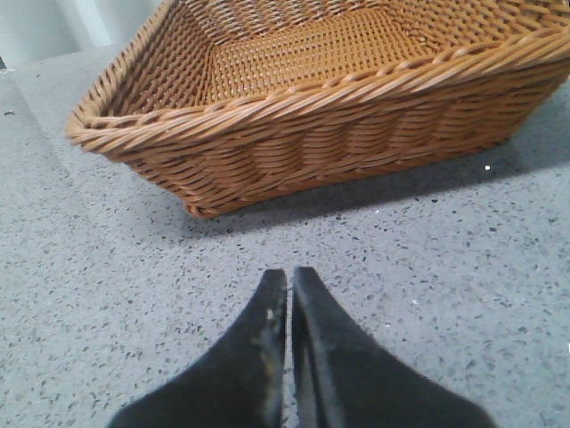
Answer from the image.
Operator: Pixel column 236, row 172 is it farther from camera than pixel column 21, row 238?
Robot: nope
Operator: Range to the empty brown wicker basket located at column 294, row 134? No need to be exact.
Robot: about 18 cm
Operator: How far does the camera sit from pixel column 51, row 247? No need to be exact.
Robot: about 23 cm
